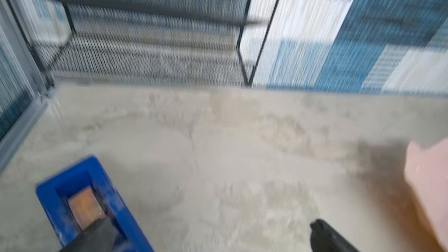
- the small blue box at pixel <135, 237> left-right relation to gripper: left
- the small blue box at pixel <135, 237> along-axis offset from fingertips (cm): 5.9
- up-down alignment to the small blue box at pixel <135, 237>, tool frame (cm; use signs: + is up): -9.3
